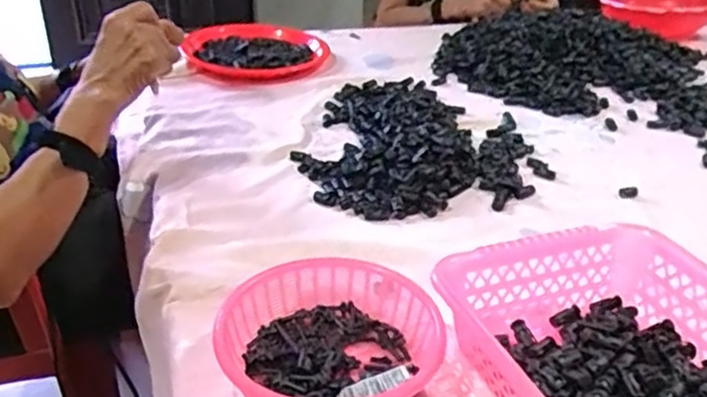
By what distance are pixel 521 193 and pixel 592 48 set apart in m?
0.519

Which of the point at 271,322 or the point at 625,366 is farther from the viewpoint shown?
the point at 271,322

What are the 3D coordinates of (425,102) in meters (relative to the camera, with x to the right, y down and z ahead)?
(0.101, -0.137, 0.947)

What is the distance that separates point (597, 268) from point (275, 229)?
0.320 m

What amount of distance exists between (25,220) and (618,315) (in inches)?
21.29

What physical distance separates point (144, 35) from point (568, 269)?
0.496 metres

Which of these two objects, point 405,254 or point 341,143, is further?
point 341,143

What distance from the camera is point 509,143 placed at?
0.895m

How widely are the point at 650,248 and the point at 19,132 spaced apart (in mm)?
667

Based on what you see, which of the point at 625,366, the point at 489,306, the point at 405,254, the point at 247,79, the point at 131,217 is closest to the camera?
the point at 625,366

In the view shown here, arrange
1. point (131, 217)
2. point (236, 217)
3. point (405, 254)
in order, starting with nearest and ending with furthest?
point (405, 254) < point (236, 217) < point (131, 217)

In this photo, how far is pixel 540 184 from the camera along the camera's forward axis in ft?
2.663

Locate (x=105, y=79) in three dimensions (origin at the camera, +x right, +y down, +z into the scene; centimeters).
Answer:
(-26.0, -12.5, 68.5)

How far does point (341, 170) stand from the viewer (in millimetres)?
804

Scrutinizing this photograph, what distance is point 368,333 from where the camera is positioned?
1.828ft

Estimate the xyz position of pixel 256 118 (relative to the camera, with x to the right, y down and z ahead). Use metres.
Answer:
(-0.142, -0.117, 0.958)

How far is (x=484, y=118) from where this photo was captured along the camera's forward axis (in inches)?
38.56

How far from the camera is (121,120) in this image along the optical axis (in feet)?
3.596

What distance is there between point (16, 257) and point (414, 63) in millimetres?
763

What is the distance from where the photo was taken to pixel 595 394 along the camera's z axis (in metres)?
0.478

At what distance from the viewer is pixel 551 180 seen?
2.701 ft

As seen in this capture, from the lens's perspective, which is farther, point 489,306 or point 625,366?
point 489,306

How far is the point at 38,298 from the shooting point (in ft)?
2.326
